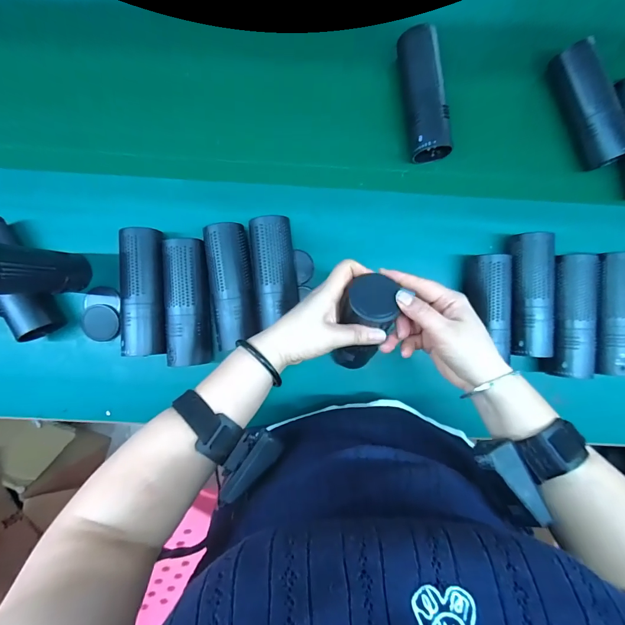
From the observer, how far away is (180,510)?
0.29m

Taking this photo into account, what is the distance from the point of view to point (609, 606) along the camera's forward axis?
5.93 inches

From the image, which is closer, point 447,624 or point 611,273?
point 447,624

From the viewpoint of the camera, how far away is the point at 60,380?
50.8cm

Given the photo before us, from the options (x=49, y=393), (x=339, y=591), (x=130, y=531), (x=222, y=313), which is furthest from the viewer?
(x=49, y=393)

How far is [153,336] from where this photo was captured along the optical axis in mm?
456

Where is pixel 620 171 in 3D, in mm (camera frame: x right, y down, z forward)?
(456, -209, 527)

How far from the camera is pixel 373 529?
0.18m

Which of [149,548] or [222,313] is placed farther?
[222,313]

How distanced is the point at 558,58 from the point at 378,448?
58.5 cm

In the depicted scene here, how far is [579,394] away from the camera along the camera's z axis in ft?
4.41

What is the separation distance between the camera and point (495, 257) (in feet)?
1.52

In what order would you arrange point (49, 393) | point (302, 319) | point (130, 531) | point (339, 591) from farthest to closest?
point (49, 393) → point (302, 319) → point (130, 531) → point (339, 591)

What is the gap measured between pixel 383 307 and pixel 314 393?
8.65 inches

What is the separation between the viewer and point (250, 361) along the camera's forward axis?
0.34m

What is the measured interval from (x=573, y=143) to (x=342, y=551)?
0.63m

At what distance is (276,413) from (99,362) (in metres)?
0.26

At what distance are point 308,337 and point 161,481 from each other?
17.0 cm

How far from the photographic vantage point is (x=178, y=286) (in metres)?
0.46

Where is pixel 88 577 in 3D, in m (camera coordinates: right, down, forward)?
(-0.132, 0.156, 0.210)

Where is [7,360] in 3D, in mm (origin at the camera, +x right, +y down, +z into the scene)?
(-440, 69, 514)

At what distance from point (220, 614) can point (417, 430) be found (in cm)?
28.9

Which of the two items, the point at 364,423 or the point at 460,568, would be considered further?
the point at 364,423
